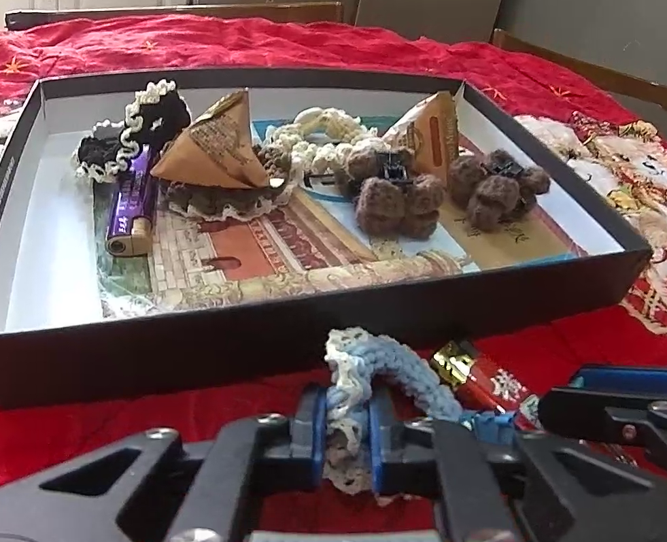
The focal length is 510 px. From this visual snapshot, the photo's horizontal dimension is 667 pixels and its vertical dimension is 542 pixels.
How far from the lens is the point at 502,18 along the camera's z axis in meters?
1.462

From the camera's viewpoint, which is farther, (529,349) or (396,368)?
(529,349)

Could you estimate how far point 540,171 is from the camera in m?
0.280

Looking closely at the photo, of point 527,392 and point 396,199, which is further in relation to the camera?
point 396,199

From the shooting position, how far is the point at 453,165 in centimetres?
28.6

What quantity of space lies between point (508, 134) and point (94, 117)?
28.6 cm

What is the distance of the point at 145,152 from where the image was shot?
9.56 inches

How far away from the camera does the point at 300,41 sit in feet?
1.633

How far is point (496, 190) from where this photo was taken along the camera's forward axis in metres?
0.267

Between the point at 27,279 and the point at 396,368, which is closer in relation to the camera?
the point at 396,368

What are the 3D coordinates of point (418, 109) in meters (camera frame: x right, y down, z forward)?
(0.052, -0.099, 0.297)

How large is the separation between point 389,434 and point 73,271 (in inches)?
6.49

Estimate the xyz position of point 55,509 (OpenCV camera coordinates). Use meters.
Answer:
(-0.042, 0.036, 0.062)

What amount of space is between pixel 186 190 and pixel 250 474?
18.4 cm

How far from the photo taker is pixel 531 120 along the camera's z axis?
17.25 inches

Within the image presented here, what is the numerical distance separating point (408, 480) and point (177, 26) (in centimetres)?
51.4

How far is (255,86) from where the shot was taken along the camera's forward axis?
329mm

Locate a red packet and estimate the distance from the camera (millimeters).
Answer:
(488, 387), 191 millimeters
